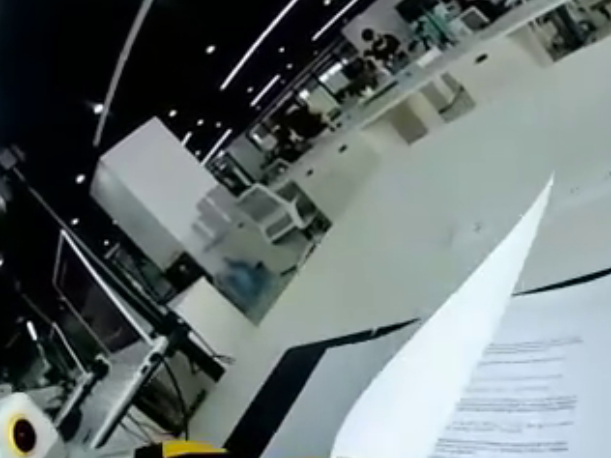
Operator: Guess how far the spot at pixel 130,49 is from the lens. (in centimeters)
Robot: Its depth is about 319.7 centimeters.
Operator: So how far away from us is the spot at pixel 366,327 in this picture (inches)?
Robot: About 17.9 inches.
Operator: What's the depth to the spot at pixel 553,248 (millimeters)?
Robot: Approximately 312 millimeters.
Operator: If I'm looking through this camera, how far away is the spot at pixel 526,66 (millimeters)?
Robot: Somewhere near 1852 millimeters.
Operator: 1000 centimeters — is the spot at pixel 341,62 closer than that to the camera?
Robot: Yes
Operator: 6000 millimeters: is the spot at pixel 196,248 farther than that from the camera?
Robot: No
